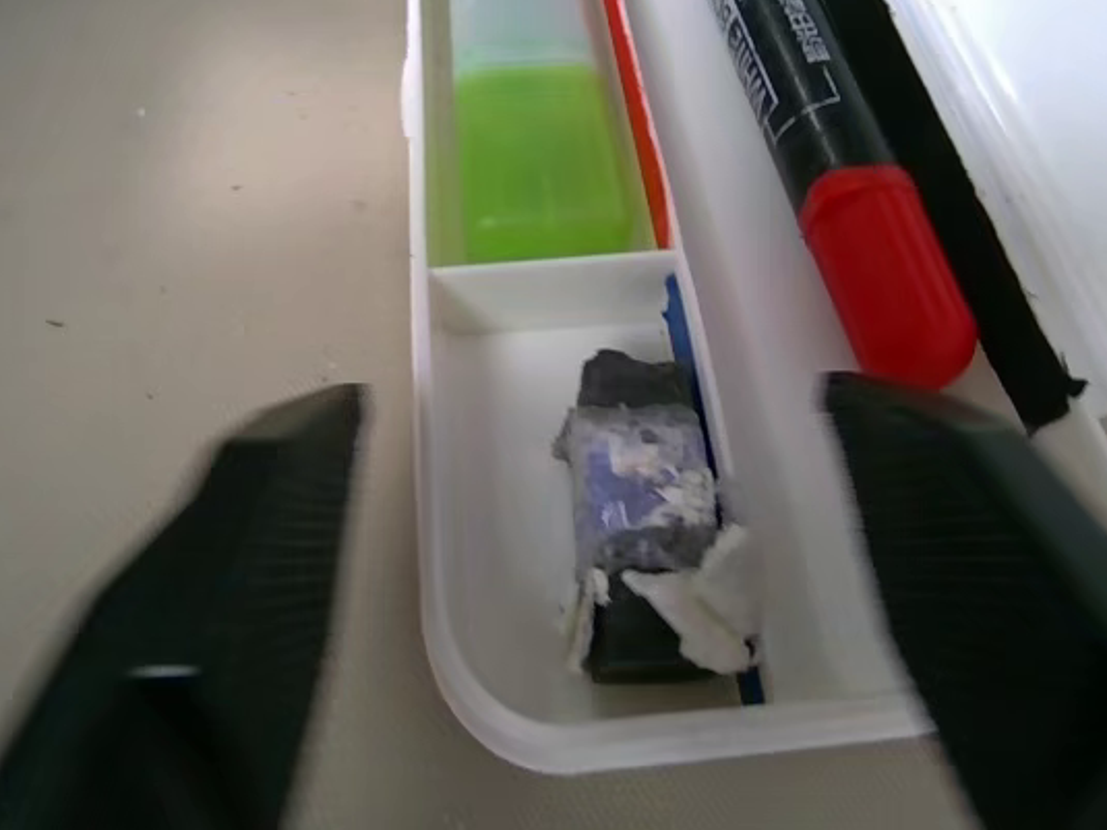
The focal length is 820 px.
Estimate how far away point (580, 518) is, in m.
0.106
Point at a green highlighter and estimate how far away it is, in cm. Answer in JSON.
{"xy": [545, 164], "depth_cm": 13.2}
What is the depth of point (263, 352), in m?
0.129
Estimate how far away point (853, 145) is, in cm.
13.2
